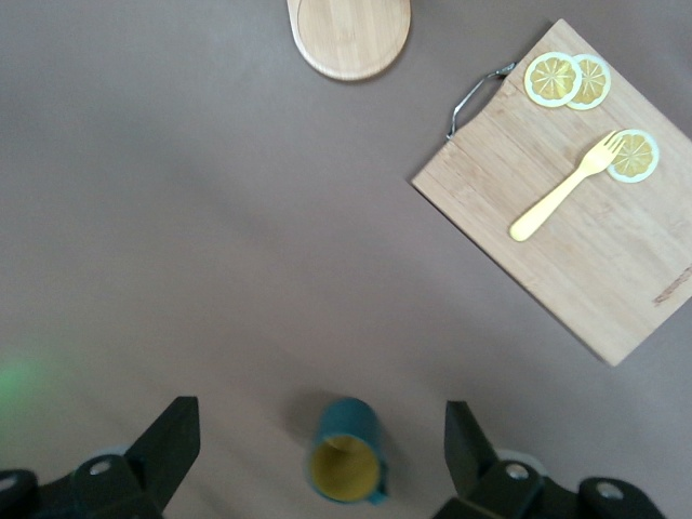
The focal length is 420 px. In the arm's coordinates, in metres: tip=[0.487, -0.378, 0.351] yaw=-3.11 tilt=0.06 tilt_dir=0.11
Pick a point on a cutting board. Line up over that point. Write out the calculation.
Cutting board: pixel (607, 264)
Where the gripper would land: (357, 287)
Offset right in the image ≈ 0.292 m
Offset up in the image ≈ 0.027 m
Image right, in the arm's axes = (cos(yaw), sin(yaw)) = (cos(-3.11), sin(-3.11)) = (-1.000, -0.032)
Image up, in the arm's axes = (-sin(yaw), cos(yaw)) = (0.032, -1.000)
Move = offset right × image right + offset up × image up = 0.292 × (-1.000, -0.032) + 0.027 × (0.032, -1.000) = (-0.291, -0.036) m
Goal = tip + move = (0.487, -0.378) + (-0.291, -0.036) = (0.196, -0.414) m
Distance to move = √((-0.291)² + (-0.036)²) = 0.293 m
Already lined up (within 0.02 m)? 0.293 ≥ 0.02, so no
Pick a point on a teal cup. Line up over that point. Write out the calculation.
Teal cup: pixel (340, 448)
Where the gripper would land: (357, 287)
Offset right in the image ≈ -0.025 m
Offset up in the image ≈ -0.205 m
Image right, in the arm's axes = (cos(yaw), sin(yaw)) = (cos(-3.11), sin(-3.11)) = (-1.000, -0.032)
Image up, in the arm's axes = (-sin(yaw), cos(yaw)) = (0.032, -1.000)
Move = offset right × image right + offset up × image up = -0.025 × (-1.000, -0.032) + (-0.205) × (0.032, -1.000) = (0.018, 0.206) m
Goal = tip + move = (0.487, -0.378) + (0.018, 0.206) = (0.505, -0.172) m
Distance to move = √(0.018² + 0.206²) = 0.207 m
Already lined up (within 0.02 m)? 0.207 ≥ 0.02, so no
